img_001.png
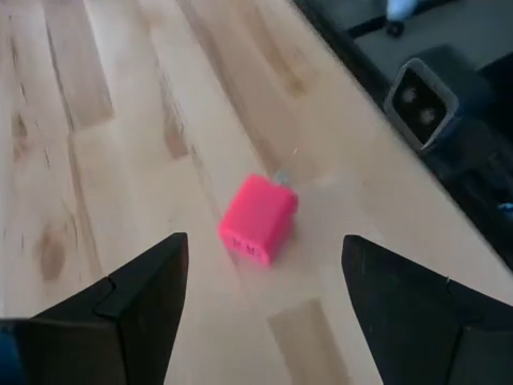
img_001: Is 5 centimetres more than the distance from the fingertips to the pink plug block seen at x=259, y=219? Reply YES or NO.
NO
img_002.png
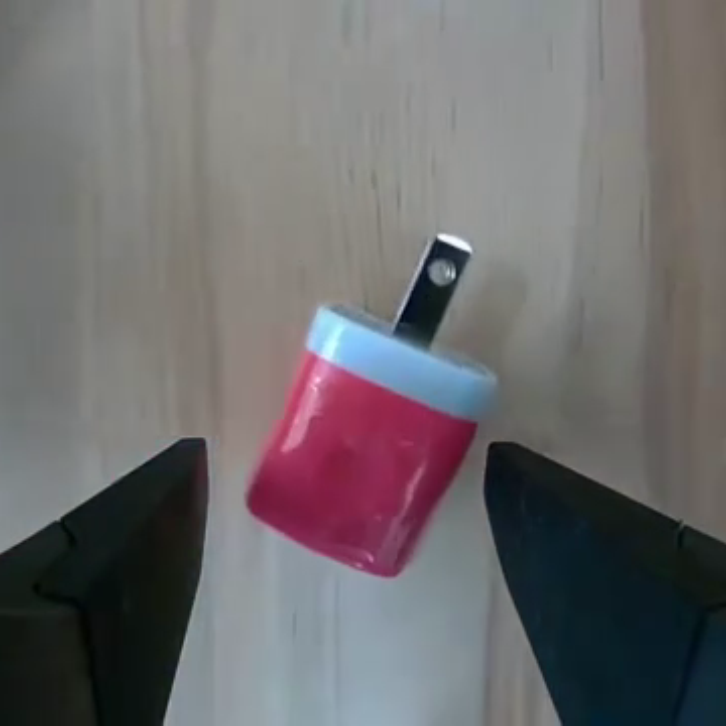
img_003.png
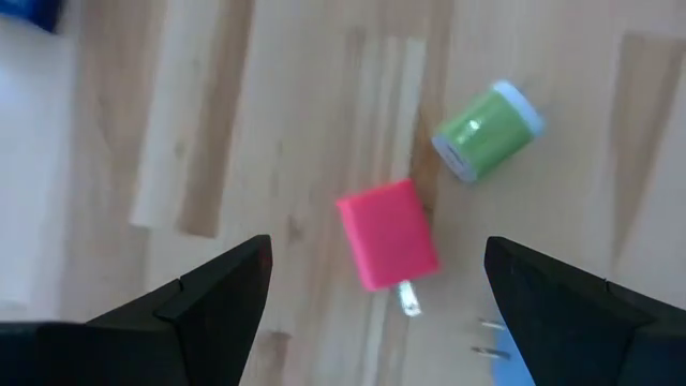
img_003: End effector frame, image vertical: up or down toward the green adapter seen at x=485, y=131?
up
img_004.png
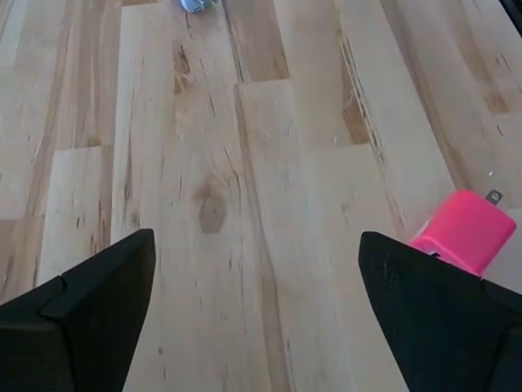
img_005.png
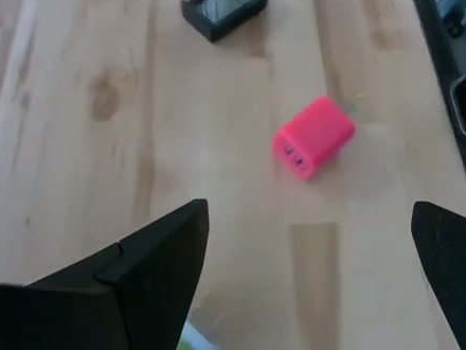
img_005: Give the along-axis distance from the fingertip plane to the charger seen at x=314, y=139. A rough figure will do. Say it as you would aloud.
ten centimetres
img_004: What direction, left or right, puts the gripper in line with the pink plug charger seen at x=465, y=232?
right
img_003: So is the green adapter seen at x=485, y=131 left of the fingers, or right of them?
right
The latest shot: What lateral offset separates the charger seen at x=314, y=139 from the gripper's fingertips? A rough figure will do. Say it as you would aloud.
right by one centimetre
